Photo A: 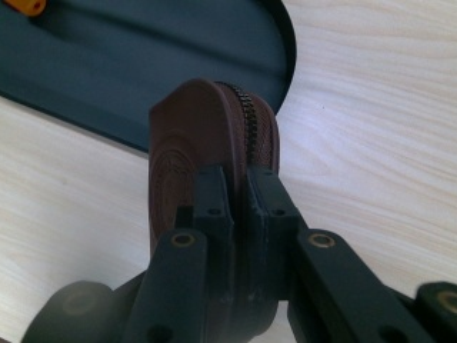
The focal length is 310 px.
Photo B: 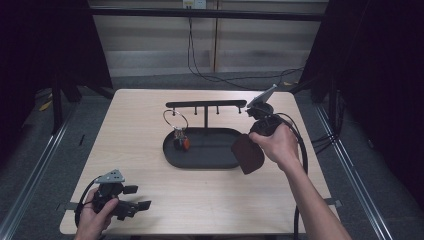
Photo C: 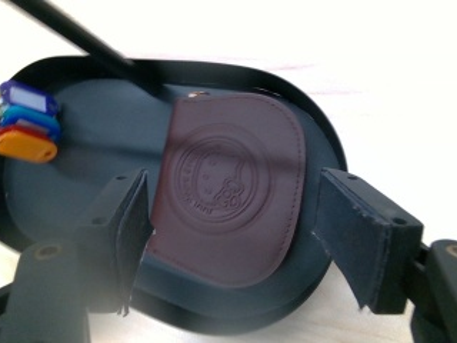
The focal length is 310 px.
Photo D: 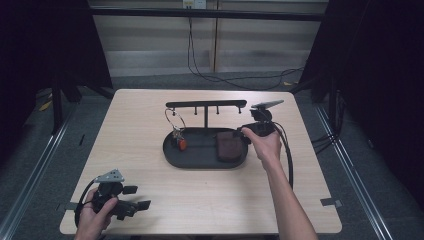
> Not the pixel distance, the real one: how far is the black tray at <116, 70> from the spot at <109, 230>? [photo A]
around 13 cm
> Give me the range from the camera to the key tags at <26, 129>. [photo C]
around 21 cm
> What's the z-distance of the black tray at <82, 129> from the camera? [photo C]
around 25 cm
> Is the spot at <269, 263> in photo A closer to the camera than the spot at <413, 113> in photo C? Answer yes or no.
yes
